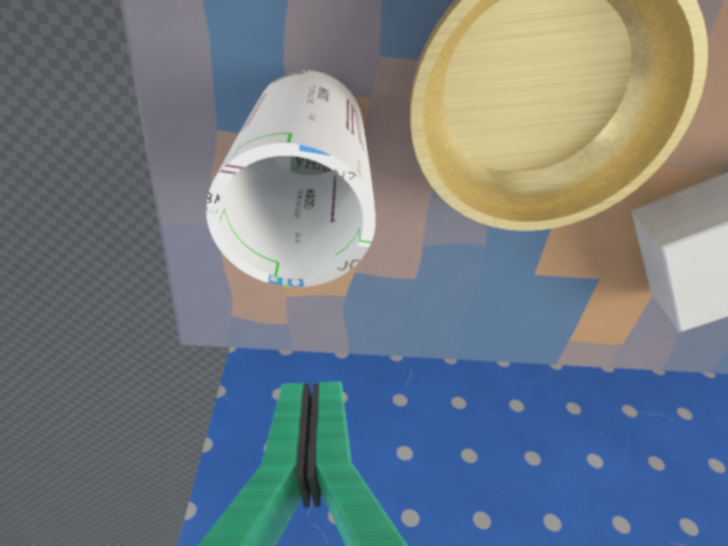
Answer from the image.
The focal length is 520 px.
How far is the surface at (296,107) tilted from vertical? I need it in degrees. 2°
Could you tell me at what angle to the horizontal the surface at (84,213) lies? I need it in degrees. 0°
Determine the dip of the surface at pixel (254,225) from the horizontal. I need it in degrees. 88°
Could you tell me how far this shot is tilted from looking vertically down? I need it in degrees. 38°
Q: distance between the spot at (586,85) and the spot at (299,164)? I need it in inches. 4 inches
